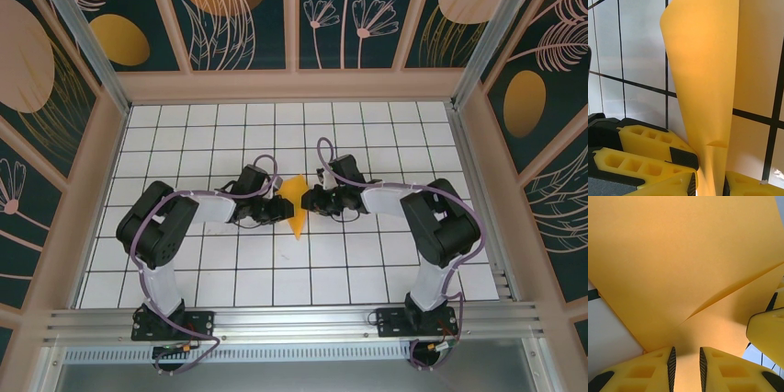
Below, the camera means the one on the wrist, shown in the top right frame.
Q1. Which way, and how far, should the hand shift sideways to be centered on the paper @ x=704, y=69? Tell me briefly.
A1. Something like 2 millimetres left.

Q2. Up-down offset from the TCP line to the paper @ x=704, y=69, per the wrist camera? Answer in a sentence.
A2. Go 46 millimetres up.

